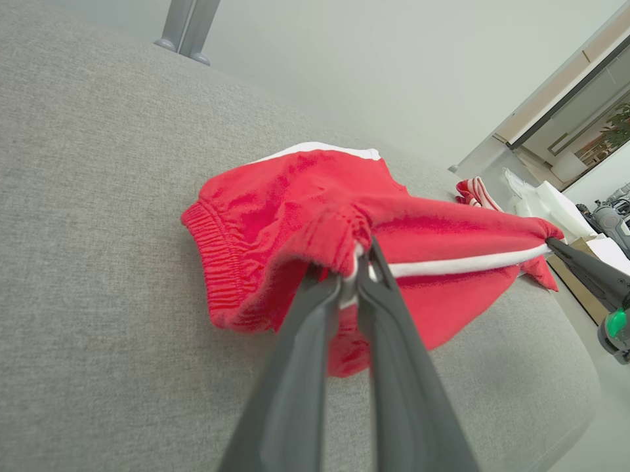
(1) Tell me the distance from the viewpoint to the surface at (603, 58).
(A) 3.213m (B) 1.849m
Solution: A
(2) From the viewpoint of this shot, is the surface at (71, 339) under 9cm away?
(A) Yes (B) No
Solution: B
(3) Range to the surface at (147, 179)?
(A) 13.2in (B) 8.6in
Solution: B
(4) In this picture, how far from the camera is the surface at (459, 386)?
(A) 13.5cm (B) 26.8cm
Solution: B
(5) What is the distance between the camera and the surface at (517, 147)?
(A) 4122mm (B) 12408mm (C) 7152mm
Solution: A
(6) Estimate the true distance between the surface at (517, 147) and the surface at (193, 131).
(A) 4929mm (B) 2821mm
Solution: A
